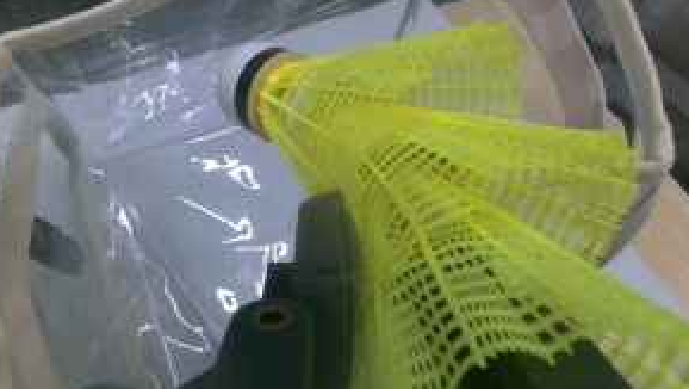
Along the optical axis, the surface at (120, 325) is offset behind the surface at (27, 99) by 10 cm.
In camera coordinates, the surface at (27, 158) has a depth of 20 cm.
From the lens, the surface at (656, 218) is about 42 cm away.
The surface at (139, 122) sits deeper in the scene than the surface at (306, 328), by 31 cm.
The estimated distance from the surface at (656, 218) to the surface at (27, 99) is 44 cm.
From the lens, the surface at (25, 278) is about 20 cm away.
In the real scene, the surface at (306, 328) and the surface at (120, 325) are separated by 26 cm, point to point.
